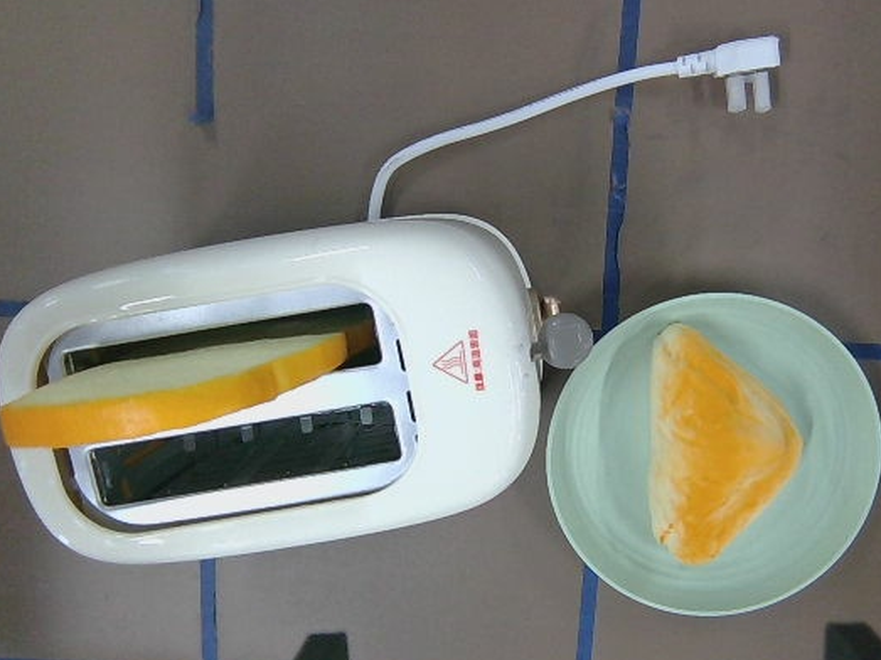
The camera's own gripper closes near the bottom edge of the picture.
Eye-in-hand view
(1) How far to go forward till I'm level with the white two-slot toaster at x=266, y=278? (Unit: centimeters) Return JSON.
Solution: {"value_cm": 16.3}
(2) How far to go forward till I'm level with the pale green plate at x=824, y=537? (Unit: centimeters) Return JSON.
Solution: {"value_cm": 31.8}
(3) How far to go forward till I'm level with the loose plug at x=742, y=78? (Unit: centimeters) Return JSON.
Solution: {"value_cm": 29.6}
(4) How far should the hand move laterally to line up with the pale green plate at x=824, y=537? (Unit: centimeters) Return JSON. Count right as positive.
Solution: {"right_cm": 17.3}
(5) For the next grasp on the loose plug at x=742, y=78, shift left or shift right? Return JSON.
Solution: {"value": "right"}
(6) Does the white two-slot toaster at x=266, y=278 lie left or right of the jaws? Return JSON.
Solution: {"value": "left"}
